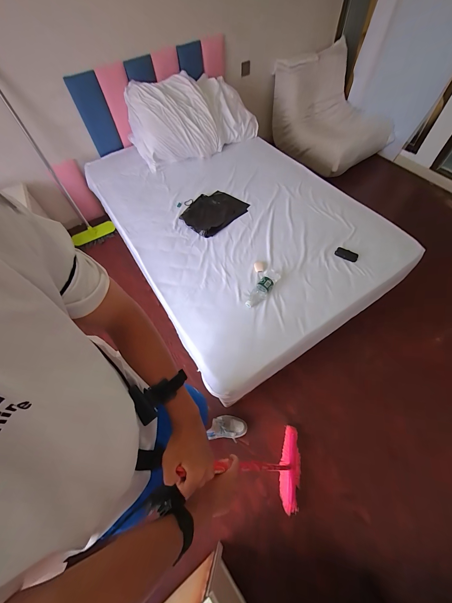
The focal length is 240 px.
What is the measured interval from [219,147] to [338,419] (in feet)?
6.698

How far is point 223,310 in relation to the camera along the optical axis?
1176 mm

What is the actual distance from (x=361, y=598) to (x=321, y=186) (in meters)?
1.958

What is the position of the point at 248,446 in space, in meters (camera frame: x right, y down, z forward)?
(0.112, 0.736, 1.240)

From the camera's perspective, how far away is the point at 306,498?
1.133 m

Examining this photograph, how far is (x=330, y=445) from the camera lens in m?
1.198

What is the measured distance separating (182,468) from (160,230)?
4.441ft

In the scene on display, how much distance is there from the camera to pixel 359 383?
4.353 feet

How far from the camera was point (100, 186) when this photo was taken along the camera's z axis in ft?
6.167

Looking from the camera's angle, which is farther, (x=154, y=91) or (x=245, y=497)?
(x=154, y=91)

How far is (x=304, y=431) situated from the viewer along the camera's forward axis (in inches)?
49.32

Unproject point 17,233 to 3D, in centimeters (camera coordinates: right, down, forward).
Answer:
(-19.0, -6.2, 22.2)

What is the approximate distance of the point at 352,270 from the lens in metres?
1.231

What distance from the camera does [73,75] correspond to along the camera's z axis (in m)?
1.721

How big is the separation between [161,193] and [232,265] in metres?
0.876

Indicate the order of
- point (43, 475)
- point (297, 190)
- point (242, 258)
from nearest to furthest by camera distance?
point (43, 475), point (242, 258), point (297, 190)

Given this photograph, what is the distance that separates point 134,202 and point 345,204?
1416 mm

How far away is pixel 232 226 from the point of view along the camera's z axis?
1472mm

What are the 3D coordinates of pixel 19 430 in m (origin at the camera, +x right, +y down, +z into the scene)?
(-0.189, 0.117, 0.222)

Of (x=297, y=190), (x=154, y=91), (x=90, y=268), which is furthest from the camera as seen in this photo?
(x=154, y=91)

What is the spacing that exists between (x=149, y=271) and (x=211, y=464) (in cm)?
110.0

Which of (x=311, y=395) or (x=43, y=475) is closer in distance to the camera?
(x=43, y=475)

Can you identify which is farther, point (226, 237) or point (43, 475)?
point (226, 237)
